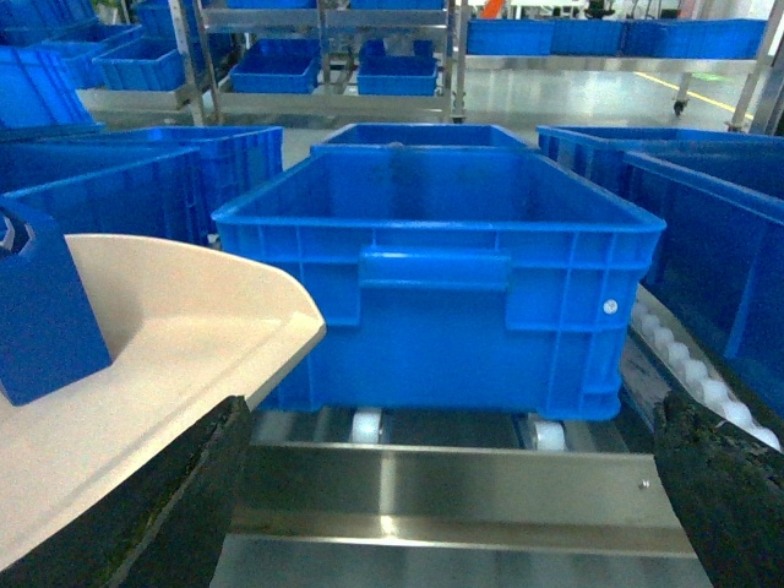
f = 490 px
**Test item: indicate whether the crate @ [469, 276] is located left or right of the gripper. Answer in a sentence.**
To bring the tool in line with the crate @ [469, 276], nudge it right.

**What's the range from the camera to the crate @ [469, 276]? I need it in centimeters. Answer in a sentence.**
The distance from the camera to the crate @ [469, 276] is 33.6 centimetres.

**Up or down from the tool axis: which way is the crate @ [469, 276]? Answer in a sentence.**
In the tool frame, the vertical direction toward the crate @ [469, 276] is down.

